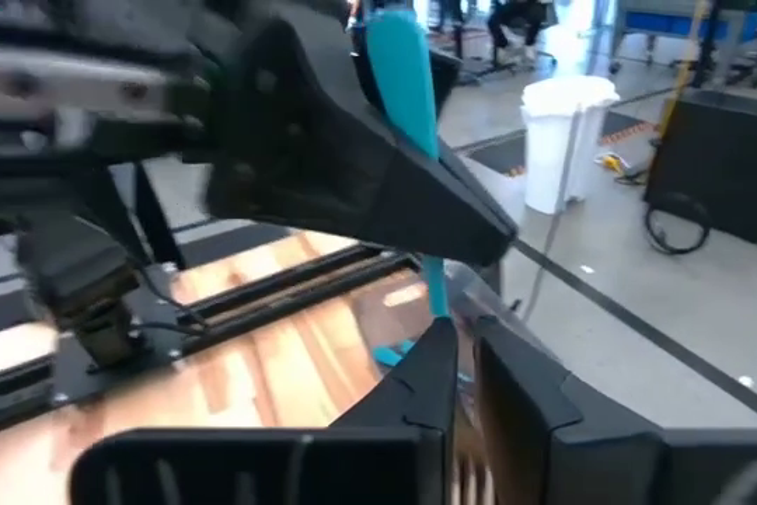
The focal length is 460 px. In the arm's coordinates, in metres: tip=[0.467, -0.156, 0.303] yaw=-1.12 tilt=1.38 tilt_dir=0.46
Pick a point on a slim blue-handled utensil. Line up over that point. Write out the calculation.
Slim blue-handled utensil: pixel (403, 70)
Spot straight below the gripper: below the image
Offset right in the image ≈ -0.013 m
Offset up in the image ≈ 0.036 m
Image right, in the arm's axes = (cos(yaw), sin(yaw)) = (cos(-1.12), sin(-1.12)) = (0.436, -0.900)
Image up, in the arm's axes = (-sin(yaw), cos(yaw)) = (0.900, 0.436)
Move = offset right × image right + offset up × image up = -0.013 × (0.436, -0.900) + 0.036 × (0.900, 0.436) = (0.027, 0.027) m
New position = tip + move = (0.467, -0.156) + (0.027, 0.027) = (0.494, -0.129) m
Length of the move = √(0.027² + 0.027²) = 0.038 m
Already lined up (within 0.02 m)? 0.038 ≥ 0.02, so no
